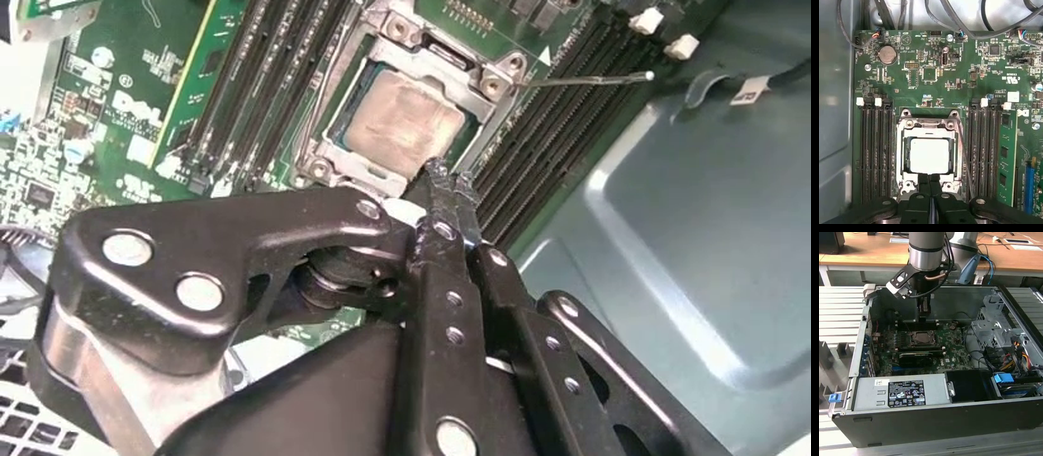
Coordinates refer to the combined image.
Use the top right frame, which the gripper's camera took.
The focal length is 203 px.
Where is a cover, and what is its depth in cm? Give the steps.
Position in the image: (929, 127)
Endpoints: (896, 153), (964, 154)
Span in the image = √((964 - 896)² + (154 - 153)²) = 68 px
True span ≈ 7.8 cm
Depth = focal length × true span / span in the image = 203 × 7.8 / 68 = 23.3 cm
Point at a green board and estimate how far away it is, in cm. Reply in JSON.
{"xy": [959, 81], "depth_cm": 23.3}
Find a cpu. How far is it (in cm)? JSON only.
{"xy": [930, 155], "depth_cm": 22.7}
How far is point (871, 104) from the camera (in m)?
0.223
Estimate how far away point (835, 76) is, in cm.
19.9
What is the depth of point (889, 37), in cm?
23.6
